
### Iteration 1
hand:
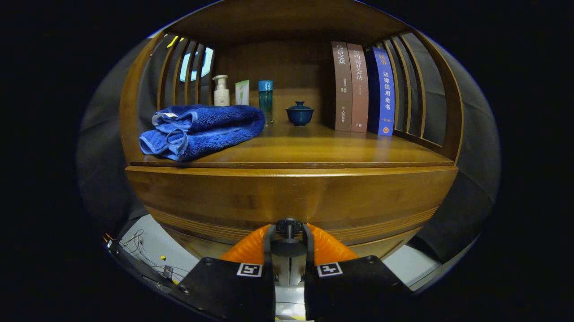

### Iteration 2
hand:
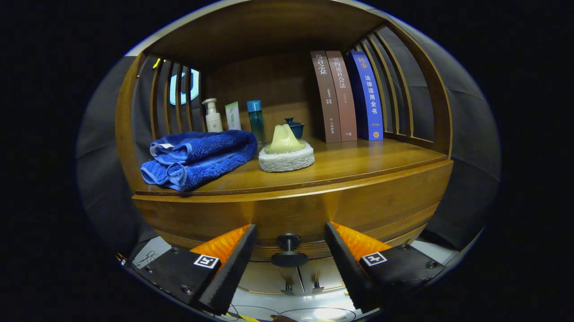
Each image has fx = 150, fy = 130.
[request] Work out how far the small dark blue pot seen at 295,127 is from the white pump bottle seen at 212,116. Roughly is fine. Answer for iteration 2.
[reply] 23 cm
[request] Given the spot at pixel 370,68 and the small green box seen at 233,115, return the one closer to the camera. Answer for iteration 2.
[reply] The spot at pixel 370,68
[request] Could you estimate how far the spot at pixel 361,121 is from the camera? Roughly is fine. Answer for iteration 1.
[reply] 28 cm
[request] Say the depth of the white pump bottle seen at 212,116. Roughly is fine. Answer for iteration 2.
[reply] 34 cm
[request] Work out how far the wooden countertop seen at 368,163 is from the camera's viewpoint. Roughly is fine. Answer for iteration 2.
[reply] 16 cm
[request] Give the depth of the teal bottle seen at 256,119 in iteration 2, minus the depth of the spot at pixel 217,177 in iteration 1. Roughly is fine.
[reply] 24 cm
